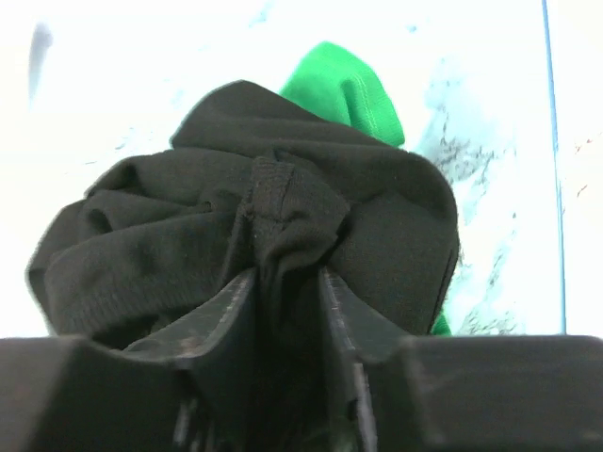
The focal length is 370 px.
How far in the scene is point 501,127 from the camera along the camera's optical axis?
210 millimetres

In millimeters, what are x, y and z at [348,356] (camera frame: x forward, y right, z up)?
(64, 8, -22)

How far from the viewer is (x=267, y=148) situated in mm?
142

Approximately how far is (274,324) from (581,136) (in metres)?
0.206

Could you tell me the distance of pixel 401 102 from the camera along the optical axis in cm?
21.9

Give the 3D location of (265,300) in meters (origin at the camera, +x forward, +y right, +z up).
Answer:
(0.124, -0.013, -0.024)

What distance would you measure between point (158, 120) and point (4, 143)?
0.416 ft

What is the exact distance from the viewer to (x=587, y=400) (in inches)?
1.20

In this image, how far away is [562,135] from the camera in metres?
0.210

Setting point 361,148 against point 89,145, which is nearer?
point 361,148

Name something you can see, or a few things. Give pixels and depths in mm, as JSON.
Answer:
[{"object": "fabric", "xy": [284, 201], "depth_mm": 124}]

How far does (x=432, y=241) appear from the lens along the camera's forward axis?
0.440 ft

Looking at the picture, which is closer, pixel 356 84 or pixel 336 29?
pixel 356 84

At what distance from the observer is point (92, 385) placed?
0.133 feet

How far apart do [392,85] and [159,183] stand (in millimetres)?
147

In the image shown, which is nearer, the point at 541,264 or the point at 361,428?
the point at 361,428

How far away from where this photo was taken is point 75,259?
13.5 centimetres

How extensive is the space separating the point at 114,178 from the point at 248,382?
4.11 inches
